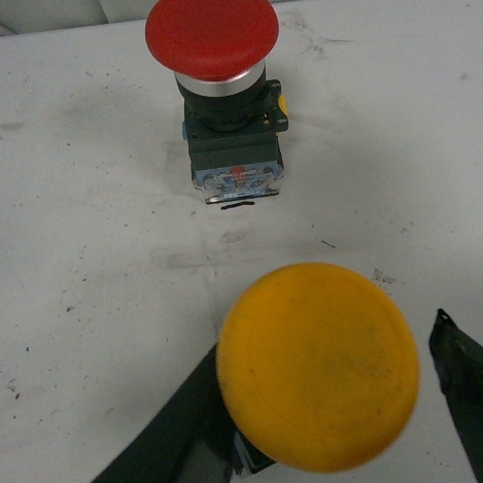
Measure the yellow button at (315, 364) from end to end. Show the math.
Physical size ≈ 3.7 cm
Edges: (244, 293), (392, 441)
Size in pixels = √((392 − 244)² + (441 − 293)²) = 209 px
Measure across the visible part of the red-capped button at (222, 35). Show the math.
Physical size ≈ 3.7 cm
Edges: (145, 35), (277, 35)
Size in pixels = 277 − 145 = 132 px
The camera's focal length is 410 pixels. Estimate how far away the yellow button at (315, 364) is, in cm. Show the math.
Depth = focal length × physical size / size in pixels = 410 × 3.7 / 209 = 7.3 cm
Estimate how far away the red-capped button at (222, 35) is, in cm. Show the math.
Depth = focal length × physical size / size in pixels = 410 × 3.7 / 132 = 11.5 cm
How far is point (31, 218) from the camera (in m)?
0.17
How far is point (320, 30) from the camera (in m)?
0.22
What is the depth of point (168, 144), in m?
0.19
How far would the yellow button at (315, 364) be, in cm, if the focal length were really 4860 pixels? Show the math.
Depth = focal length × physical size / size in pixels = 4860 × 3.7 / 209 = 86.0 cm
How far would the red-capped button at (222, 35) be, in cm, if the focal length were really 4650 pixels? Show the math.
Depth = focal length × physical size / size in pixels = 4650 × 3.7 / 132 = 130.3 cm
